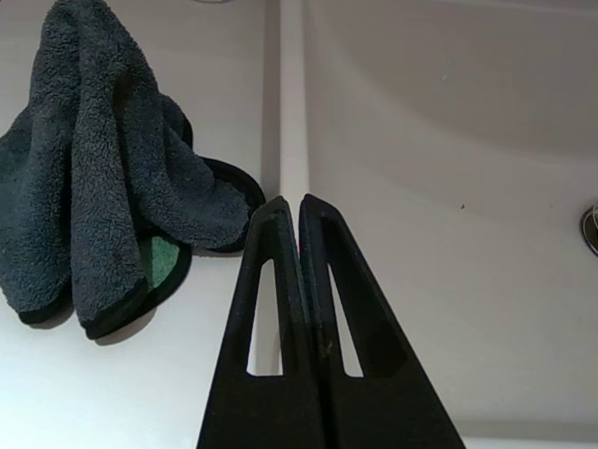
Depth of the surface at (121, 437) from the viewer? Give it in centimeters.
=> about 23.5 cm
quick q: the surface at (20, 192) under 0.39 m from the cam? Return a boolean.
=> true
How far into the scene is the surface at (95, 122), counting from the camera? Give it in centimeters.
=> about 22.2 cm
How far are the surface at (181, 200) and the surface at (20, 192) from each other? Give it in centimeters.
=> about 8.2 cm
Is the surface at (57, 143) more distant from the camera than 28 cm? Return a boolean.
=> false
